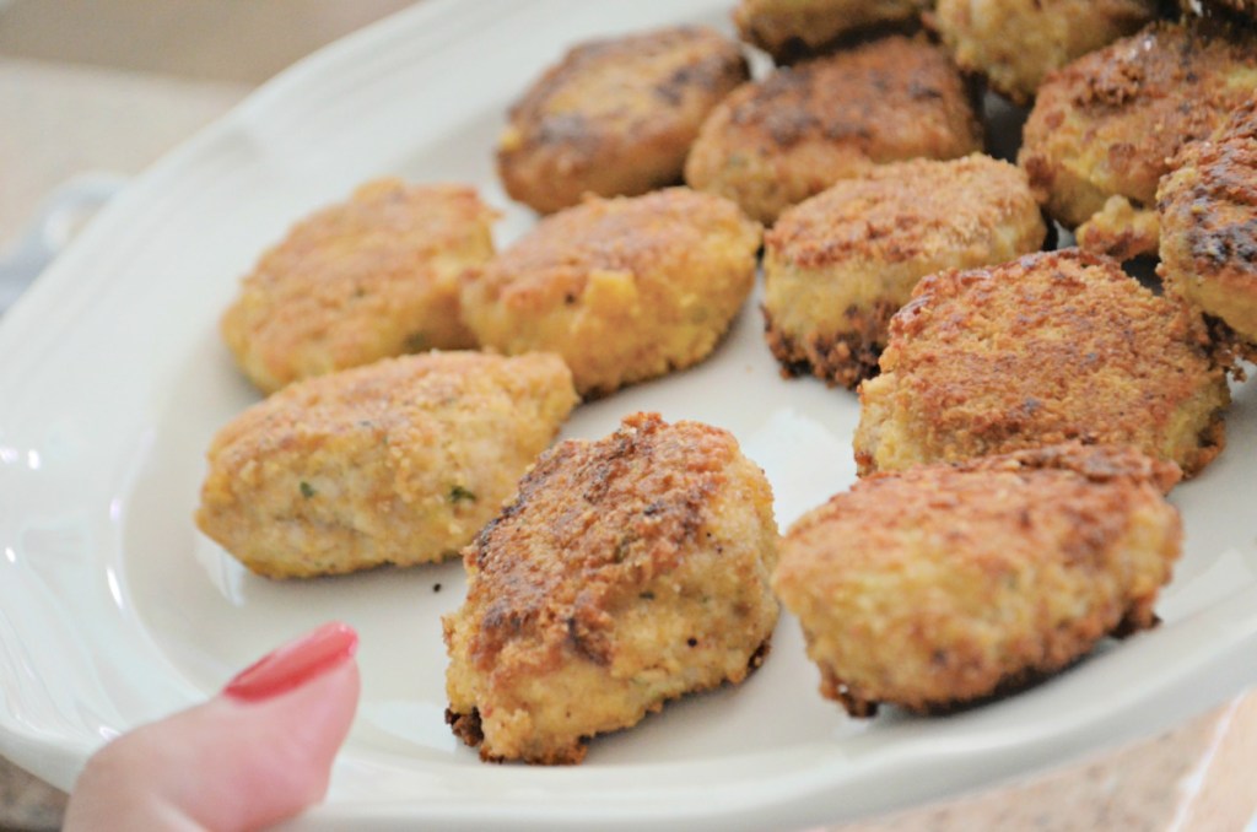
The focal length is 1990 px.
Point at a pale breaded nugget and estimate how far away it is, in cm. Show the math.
Pixel: (977, 572)
Opposite edges: (799, 621), (1176, 516)
Apparent span = √((1176 − 799)² + (621 − 516)²) = 391 px
Actual span ≈ 4.6 cm
Depth = focal length × actual span ÷ apparent span = 1990 × 4.6 ÷ 391 = 23.4 cm
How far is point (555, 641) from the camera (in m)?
0.26
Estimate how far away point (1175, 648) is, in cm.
23.2
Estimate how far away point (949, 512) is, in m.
0.24
